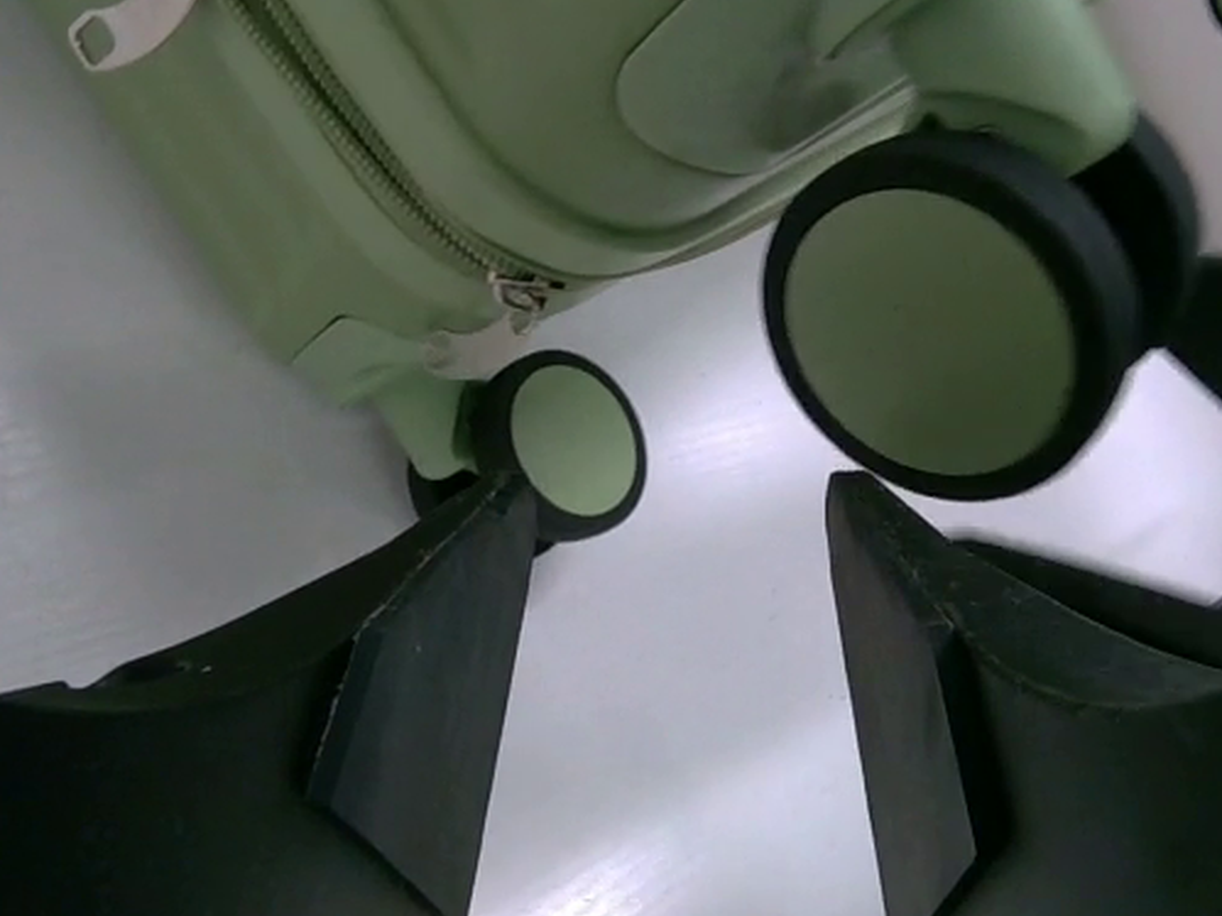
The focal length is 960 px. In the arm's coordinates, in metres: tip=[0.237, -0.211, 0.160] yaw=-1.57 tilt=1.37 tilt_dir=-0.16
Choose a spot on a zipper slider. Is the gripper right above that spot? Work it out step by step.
Zipper slider: pixel (111, 37)
Going straight down, the gripper lands at: (343, 631)
Gap right in the picture ≈ -0.090 m
Gap up in the picture ≈ 0.095 m
Picture right, in the arm's axes = (cos(yaw), sin(yaw)) = (cos(-1.57), sin(-1.57)) = (0.001, -1.000)
Picture up, in the arm's axes = (-sin(yaw), cos(yaw)) = (1.000, 0.001)
Move = gap right * picture right + gap up * picture up = -0.090 * (0.001, -1.000) + 0.095 * (1.000, 0.001) = (0.095, 0.090) m
Target = tip + move = (0.237, -0.211) + (0.095, 0.090) = (0.332, -0.121) m
Distance to move = sqrt(0.095^2 + 0.090^2) = 0.131 m
Lined up (within 0.02 m)? 0.131 >= 0.02, so no
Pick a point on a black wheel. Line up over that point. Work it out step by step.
Black wheel: pixel (1139, 187)
Going straight down, the gripper lands at: (343, 631)
Gap right in the picture ≈ 0.034 m
Gap up in the picture ≈ 0.034 m
Picture right, in the arm's axes = (cos(yaw), sin(yaw)) = (cos(-1.57), sin(-1.57)) = (0.001, -1.000)
Picture up, in the arm's axes = (-sin(yaw), cos(yaw)) = (1.000, 0.001)
Move = gap right * picture right + gap up * picture up = 0.034 * (0.001, -1.000) + 0.034 * (1.000, 0.001) = (0.034, -0.034) m
Target = tip + move = (0.237, -0.211) + (0.034, -0.034) = (0.271, -0.245) m
Distance to move = sqrt(0.034^2 + (-0.034)^2) = 0.048 m
Lined up before moving (within 0.02 m)? 0.048 >= 0.02, so no
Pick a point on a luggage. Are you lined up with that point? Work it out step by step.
Luggage: pixel (459, 57)
Going straight down, the gripper lands at: (343, 631)
Gap right in the picture ≈ -0.044 m (measured in the arm's xy plane; from this camera angle, the point appears right of the landing spot)
Gap up in the picture ≈ 0.063 m
Picture right, in the arm's axes = (cos(yaw), sin(yaw)) = (cos(-1.57), sin(-1.57)) = (0.001, -1.000)
Picture up, in the arm's axes = (-sin(yaw), cos(yaw)) = (1.000, 0.001)
Move = gap right * picture right + gap up * picture up = -0.044 * (0.001, -1.000) + 0.063 * (1.000, 0.001) = (0.063, 0.044) m
Target = tip + move = (0.237, -0.211) + (0.063, 0.044) = (0.300, -0.167) m
Distance to move = sqrt(0.063^2 + 0.044^2) = 0.077 m
Lined up (within 0.02 m)? 0.077 >= 0.02, so no
